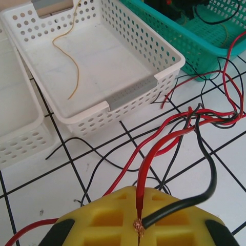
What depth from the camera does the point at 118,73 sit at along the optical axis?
40.4 cm

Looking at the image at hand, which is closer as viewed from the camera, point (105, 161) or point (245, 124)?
point (105, 161)

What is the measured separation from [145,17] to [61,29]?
0.193 metres

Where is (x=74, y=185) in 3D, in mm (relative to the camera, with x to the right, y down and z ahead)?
(-70, 91, 296)

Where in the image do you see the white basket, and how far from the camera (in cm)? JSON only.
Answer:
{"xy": [168, 69], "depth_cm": 29.8}

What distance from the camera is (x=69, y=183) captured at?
0.298m

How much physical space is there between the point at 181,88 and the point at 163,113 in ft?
0.224

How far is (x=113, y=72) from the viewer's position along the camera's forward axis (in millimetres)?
406

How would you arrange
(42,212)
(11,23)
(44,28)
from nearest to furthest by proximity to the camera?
1. (42,212)
2. (11,23)
3. (44,28)

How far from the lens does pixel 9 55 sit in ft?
1.448

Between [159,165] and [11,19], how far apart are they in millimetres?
383

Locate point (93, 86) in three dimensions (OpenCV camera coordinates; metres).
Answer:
(-0.055, -0.069, 0.389)

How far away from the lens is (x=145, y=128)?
340 mm

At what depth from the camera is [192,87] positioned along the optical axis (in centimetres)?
38.2

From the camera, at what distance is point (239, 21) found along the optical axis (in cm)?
46.0

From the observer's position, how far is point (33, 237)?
264 mm

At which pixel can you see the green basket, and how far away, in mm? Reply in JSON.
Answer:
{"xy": [197, 51], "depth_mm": 332}

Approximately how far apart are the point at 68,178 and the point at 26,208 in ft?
0.215

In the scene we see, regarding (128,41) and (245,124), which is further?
(128,41)
